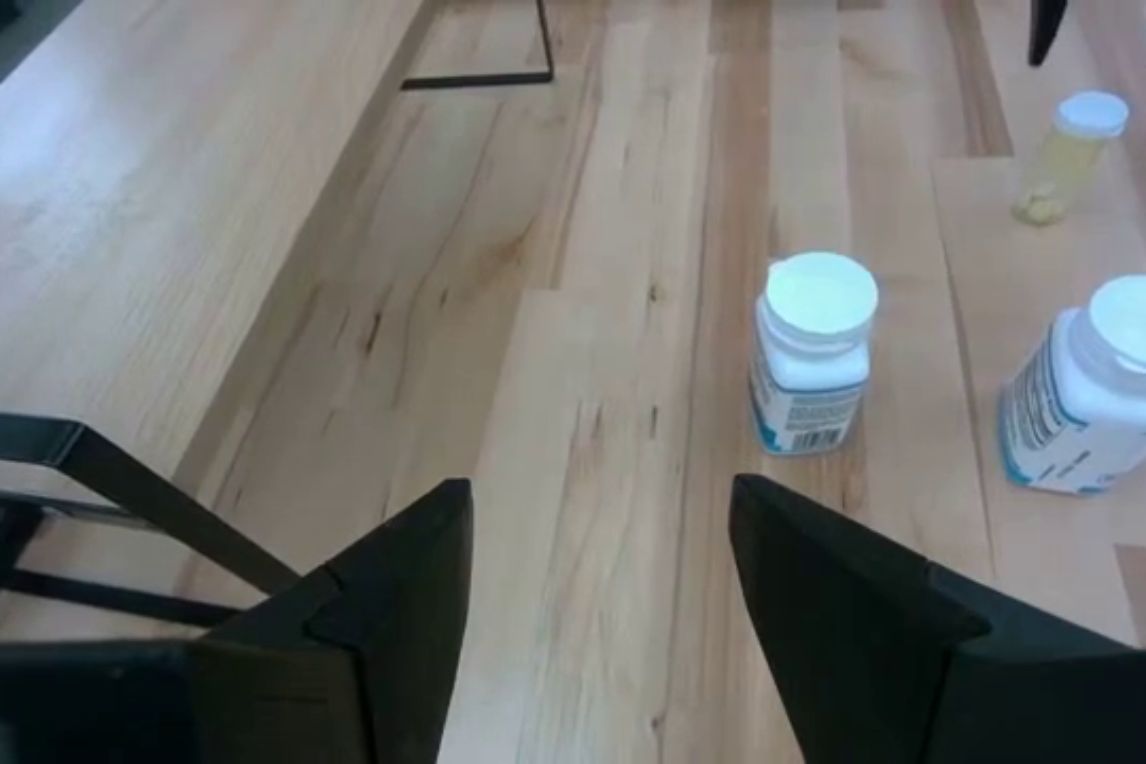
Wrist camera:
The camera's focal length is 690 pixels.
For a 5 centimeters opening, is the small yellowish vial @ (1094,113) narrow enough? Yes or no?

Yes.

